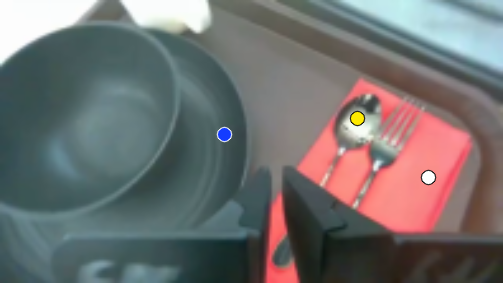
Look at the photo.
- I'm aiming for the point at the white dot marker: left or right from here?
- right
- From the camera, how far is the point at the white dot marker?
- 22.0 cm
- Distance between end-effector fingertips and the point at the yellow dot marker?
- 16.9 cm
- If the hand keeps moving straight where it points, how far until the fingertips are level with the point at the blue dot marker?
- 12.9 cm
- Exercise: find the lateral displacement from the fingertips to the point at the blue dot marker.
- 3.5 cm left
